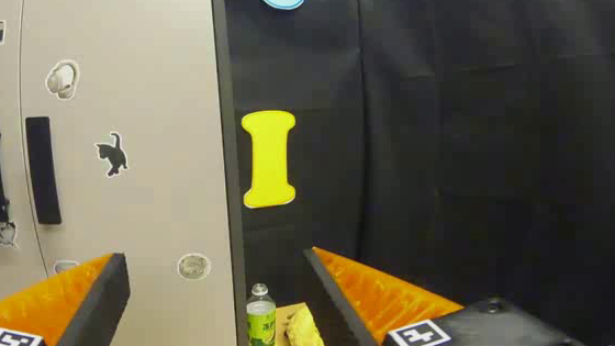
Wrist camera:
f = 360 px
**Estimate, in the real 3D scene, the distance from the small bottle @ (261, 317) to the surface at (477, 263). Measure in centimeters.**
58cm.

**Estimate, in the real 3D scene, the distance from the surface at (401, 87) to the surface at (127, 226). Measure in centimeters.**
87cm.

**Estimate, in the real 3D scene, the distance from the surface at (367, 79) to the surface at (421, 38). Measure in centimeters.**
25cm.

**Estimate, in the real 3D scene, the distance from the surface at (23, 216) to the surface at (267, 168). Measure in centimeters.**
75cm.

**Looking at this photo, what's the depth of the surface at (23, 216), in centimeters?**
37cm.

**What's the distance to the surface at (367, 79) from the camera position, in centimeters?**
110cm.

